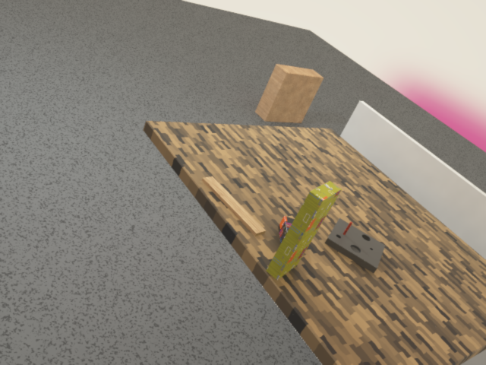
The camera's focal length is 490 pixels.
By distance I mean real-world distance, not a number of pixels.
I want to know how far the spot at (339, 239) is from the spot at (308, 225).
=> around 26.1 cm
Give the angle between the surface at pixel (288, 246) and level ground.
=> around 90°
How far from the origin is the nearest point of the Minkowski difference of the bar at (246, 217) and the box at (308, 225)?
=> around 6.8 cm
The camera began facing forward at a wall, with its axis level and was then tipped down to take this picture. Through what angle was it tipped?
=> around 29°
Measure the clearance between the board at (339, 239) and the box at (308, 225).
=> around 12.7 cm
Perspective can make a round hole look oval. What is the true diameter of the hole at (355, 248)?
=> around 2.5 cm
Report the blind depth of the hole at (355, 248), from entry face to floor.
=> around 0.5 cm
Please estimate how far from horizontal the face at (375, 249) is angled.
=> around 1°
